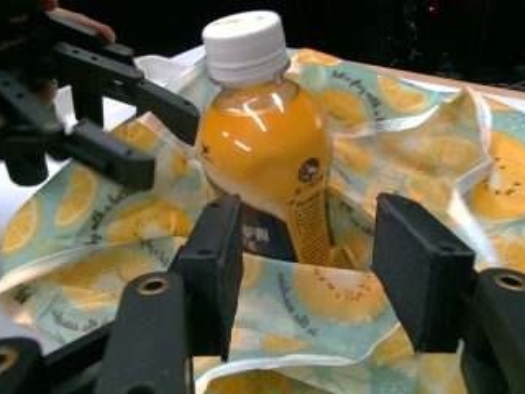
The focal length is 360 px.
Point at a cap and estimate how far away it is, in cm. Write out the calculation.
Position in the image: (243, 38)
Edges: (207, 55), (284, 40)
Span in pixels = √((284 − 207)² + (55 − 40)²) = 78 px
Physical span ≈ 2.9 cm
Depth = focal length × physical span ÷ span in pixels = 360 × 2.9 ÷ 78 = 13.4 cm
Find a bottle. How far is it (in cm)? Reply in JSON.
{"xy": [263, 137], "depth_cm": 13.6}
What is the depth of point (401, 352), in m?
0.150
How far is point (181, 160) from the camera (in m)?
0.209
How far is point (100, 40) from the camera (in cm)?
21.7
